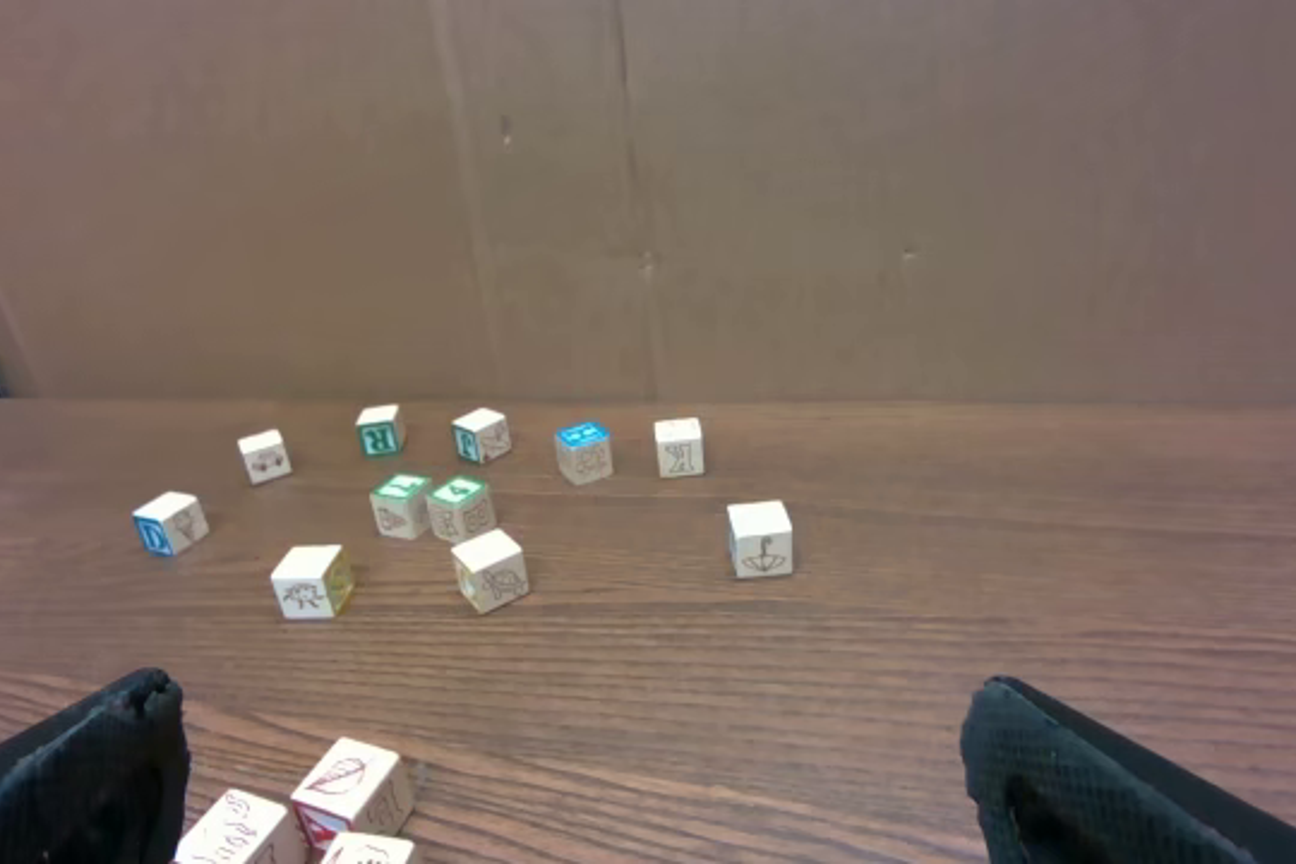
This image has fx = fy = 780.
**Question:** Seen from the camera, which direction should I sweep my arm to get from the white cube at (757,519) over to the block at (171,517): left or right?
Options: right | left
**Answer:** left

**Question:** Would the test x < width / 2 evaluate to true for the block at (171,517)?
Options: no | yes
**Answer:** yes

